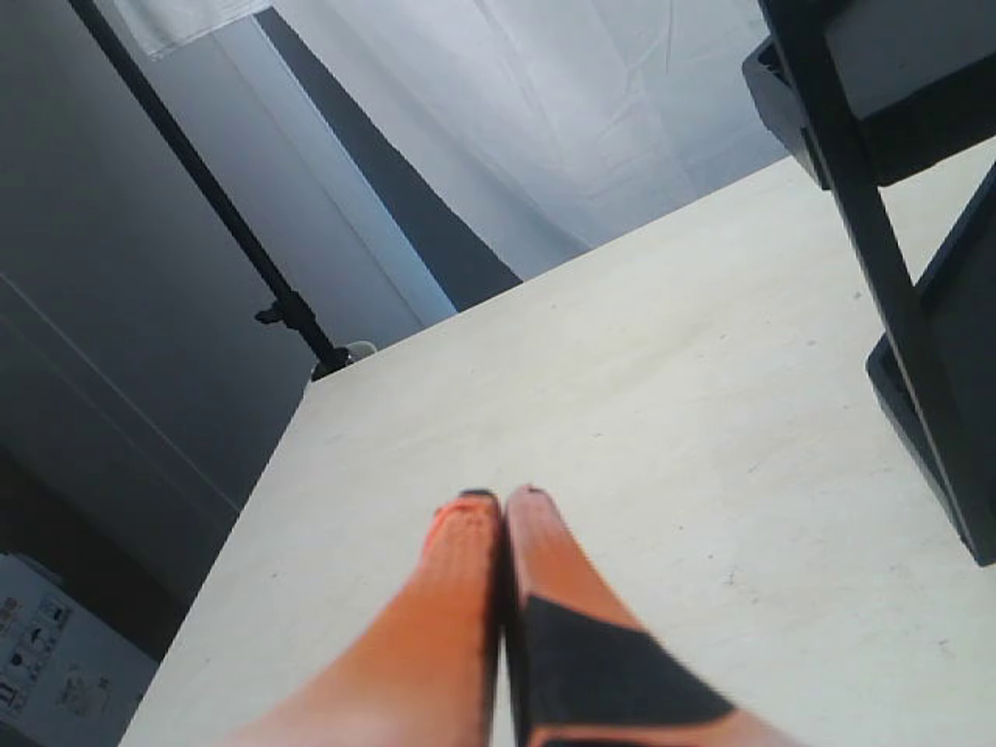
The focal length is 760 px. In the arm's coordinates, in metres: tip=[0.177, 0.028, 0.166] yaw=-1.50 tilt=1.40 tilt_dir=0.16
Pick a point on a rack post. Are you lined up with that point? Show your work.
Rack post: at (889, 279)
Where the gripper would land if it went straight down: below the picture
Error right in the picture: about 0.098 m
Error up in the picture: about 0.133 m
Picture right, in the arm's axes = (cos(yaw), sin(yaw)) = (cos(-1.50), sin(-1.50)) = (0.071, -0.997)
Picture up, in the arm's axes = (-sin(yaw), cos(yaw)) = (0.997, 0.071)
Move = error right * picture right + error up * picture up = 0.098 * (0.071, -0.997) + 0.133 * (0.997, 0.071) = (0.140, -0.088) m
New position = tip + move = (0.177, 0.028) + (0.140, -0.088) = (0.317, -0.060) m
Length of the move = sqrt(0.140^2 + (-0.088)^2) = 0.165 m
Lined up (within 0.02 m)? 0.165 >= 0.02, so no
